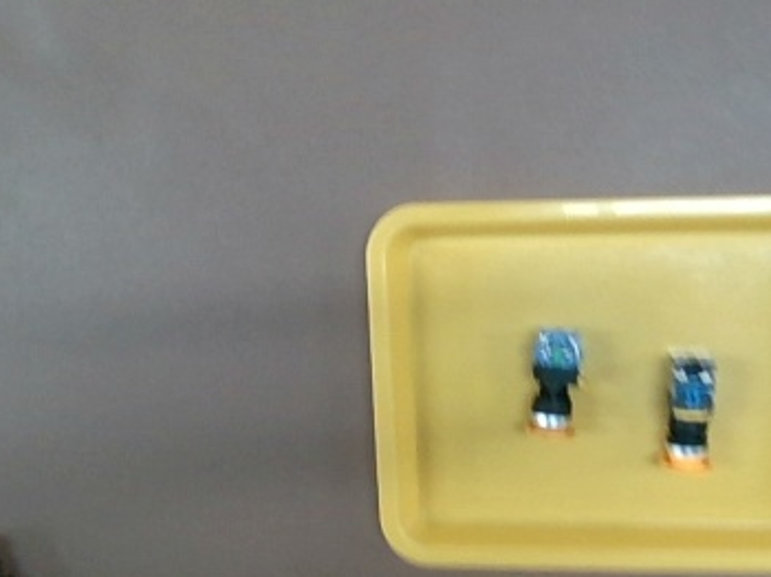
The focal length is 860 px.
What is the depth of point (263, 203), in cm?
63.3
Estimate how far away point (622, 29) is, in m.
0.584
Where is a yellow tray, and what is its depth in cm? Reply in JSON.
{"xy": [747, 280], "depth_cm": 60.3}
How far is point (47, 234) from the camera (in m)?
0.656
